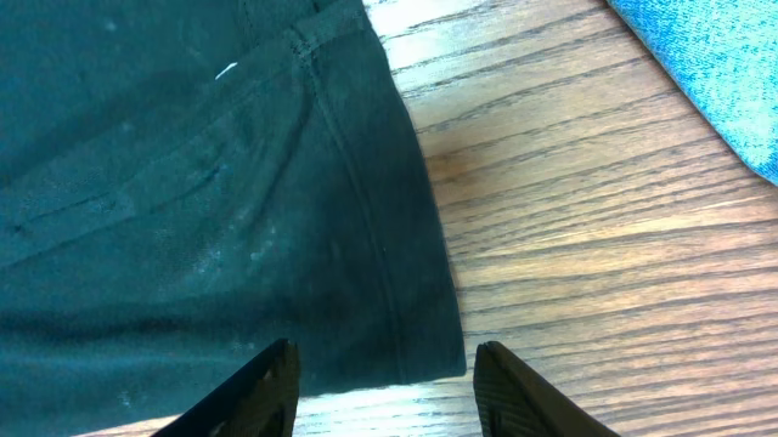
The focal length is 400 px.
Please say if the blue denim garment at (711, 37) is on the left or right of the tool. Right.
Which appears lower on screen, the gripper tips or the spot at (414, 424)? The spot at (414, 424).
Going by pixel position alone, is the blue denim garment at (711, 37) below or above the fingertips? Above.
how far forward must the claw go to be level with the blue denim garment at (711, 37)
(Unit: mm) 47 mm.
